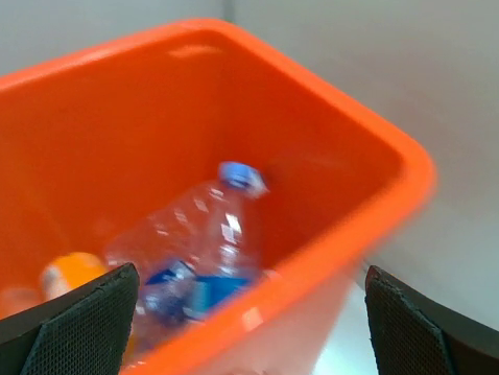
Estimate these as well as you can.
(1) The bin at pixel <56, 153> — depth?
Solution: approximately 37.8 centimeters
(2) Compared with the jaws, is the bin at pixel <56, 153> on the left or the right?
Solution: left
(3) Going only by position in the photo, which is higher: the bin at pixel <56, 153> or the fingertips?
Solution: the bin at pixel <56, 153>
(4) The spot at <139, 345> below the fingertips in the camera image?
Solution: yes
